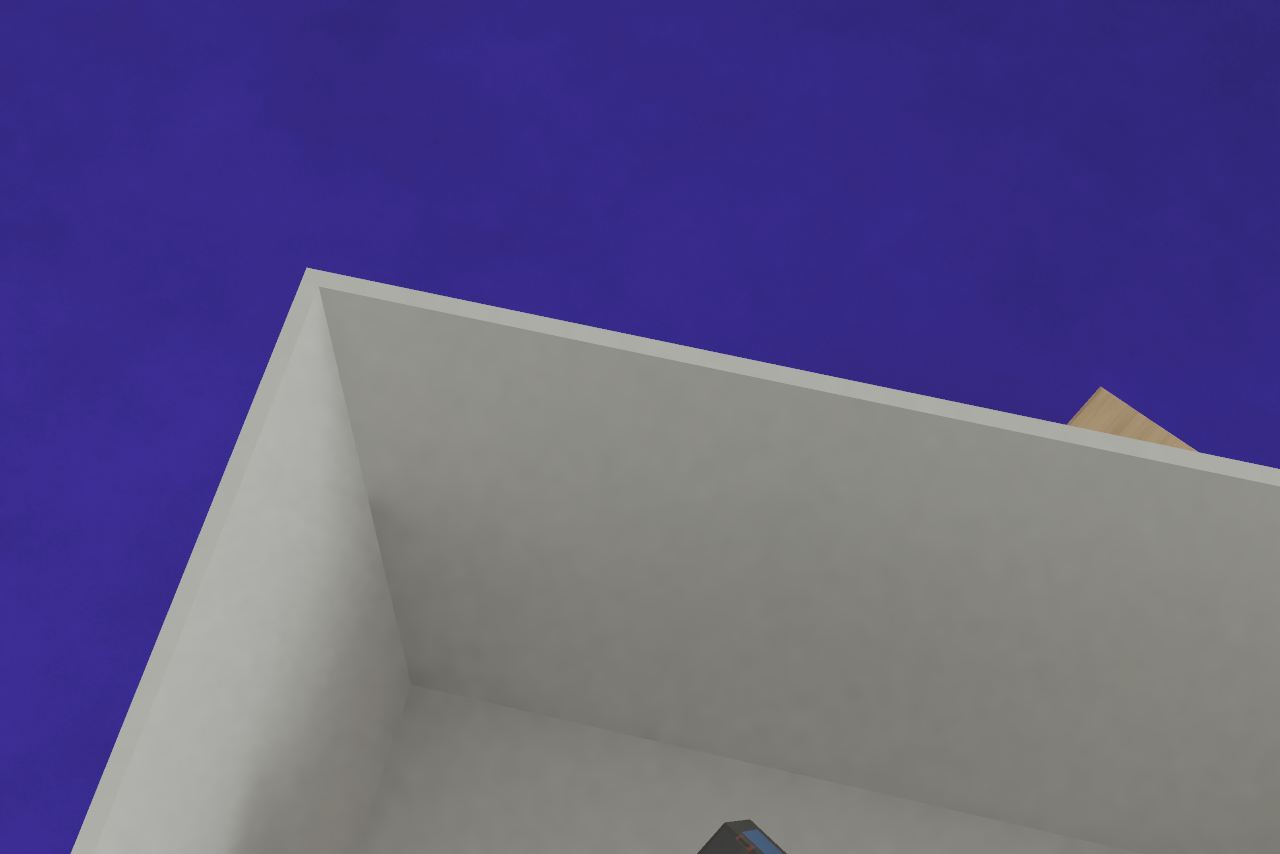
### depth of pixel <751, 392>
about 44.8 cm

### If you stretched a string from pixel <929, 580> straight to pixel <689, 760>, how long would it be?
about 15.3 cm

### Which object lies further away from the lens, pixel <1206, 111> or pixel <492, 538>?
pixel <1206, 111>

